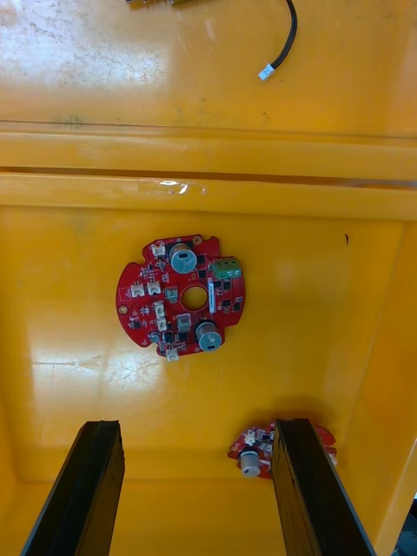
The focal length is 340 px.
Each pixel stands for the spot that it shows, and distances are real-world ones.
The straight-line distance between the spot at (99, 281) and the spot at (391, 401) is 23.1 cm.
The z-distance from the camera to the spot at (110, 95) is 20.0 cm.
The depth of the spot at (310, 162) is 15.6 cm.
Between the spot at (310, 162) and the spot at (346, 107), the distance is 8.2 cm.
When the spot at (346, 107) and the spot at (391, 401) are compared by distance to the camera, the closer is the spot at (346, 107).
